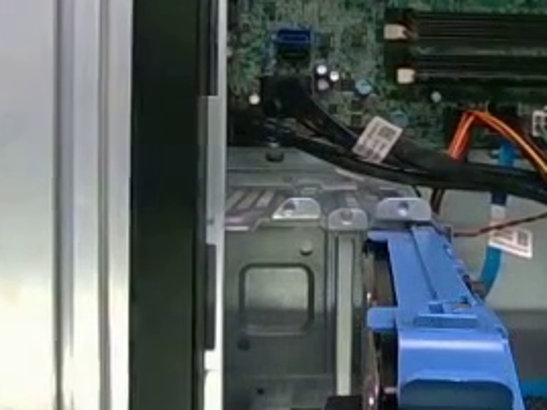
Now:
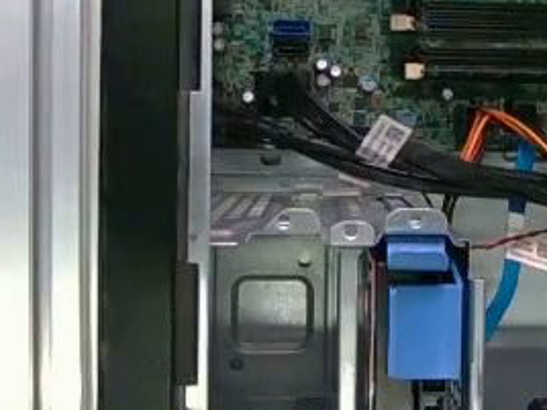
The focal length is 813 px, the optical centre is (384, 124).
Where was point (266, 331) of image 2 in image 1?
[270, 314]
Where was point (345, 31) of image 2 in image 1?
[343, 39]
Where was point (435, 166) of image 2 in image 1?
[425, 162]
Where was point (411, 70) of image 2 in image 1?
[403, 75]
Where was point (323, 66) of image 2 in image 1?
[323, 71]
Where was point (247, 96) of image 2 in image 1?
[254, 99]
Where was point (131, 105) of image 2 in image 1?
[158, 107]
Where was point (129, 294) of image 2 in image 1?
[156, 270]
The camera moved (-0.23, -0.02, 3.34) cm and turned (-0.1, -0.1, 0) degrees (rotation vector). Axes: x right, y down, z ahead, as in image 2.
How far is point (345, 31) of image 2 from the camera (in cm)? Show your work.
In image 1: (343, 39)
Lens distortion: small
With the camera's turn undone = (343, 39) rotated by (0.1, 0.1, 0) degrees = (344, 38)
Disparity in y = 38 - 31 = 7 px, too small to triangulate
Estimated depth ~ 36.4 cm
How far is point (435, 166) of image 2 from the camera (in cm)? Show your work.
In image 1: (425, 162)
Lens distortion: small
With the camera's turn undone = (425, 162) rotated by (0.1, 0.1, 0) degrees = (426, 161)
Disparity in x = 426 - 435 = -9 px, too small to triangulate
Estimated depth ~ 30.0 cm
